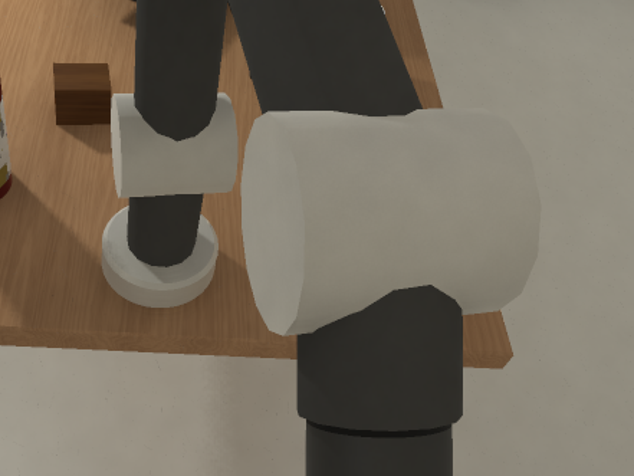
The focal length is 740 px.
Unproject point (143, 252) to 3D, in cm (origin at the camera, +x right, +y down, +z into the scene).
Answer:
(-14.6, 1.2, 61.9)

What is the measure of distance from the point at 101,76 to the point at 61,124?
0.065m

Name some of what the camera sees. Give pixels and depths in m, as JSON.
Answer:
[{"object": "block", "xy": [82, 94], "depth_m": 0.729}]

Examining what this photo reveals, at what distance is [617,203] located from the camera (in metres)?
2.057

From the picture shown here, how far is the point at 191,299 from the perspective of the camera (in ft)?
2.141

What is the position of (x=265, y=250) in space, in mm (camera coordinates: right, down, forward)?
(-18, 5, 263)

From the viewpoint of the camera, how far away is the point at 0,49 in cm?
80.3

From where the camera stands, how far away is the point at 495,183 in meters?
0.245

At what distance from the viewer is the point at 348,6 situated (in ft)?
0.897

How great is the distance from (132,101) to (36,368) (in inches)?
39.18

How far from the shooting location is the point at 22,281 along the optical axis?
0.630 meters

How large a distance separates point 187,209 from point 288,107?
1.084 feet

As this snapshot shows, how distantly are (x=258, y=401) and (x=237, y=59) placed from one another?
766mm

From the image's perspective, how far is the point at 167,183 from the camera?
535 millimetres

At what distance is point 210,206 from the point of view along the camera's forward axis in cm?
73.1
